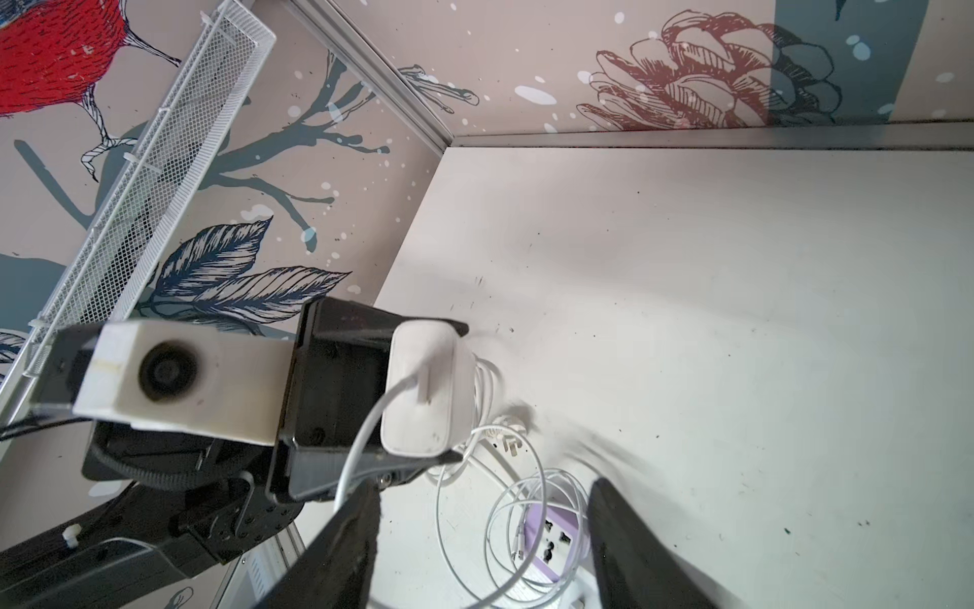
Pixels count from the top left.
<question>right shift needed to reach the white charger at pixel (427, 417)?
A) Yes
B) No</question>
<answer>B)</answer>
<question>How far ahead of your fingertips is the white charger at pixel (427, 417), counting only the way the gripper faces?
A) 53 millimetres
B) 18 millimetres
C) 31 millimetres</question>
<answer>C)</answer>
